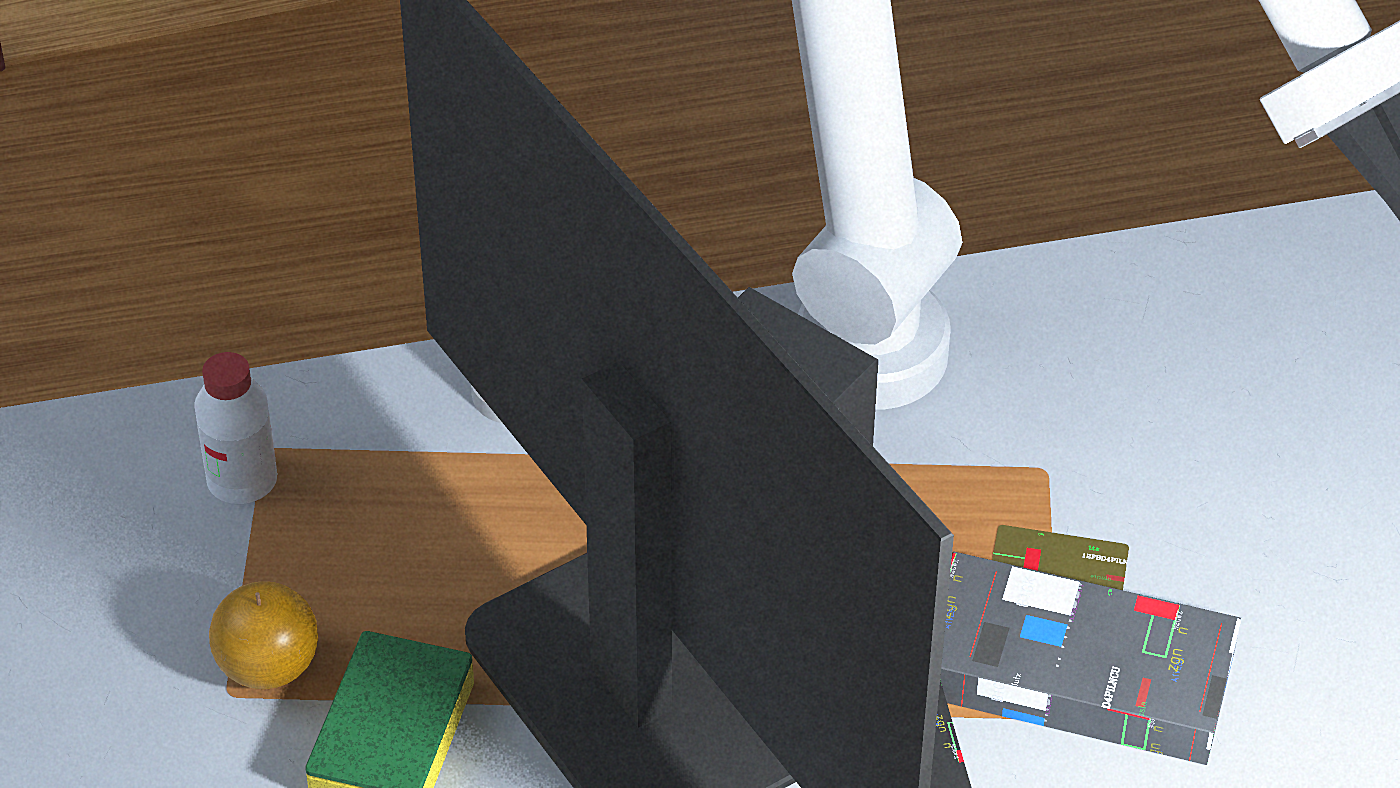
camera range to the monitor at pixel <662, 468> (metres): 1.91
camera range to the spot at pixel <1027, 612> (metres): 2.11
camera range to the box at pixel <1085, 657> (metres): 2.08
camera range to the spot at pixel <815, 258> (metres): 2.20
camera range to the spot at pixel <445, 655> (metres): 2.09
camera range to the bottle at pixel <235, 431> (metres): 2.16
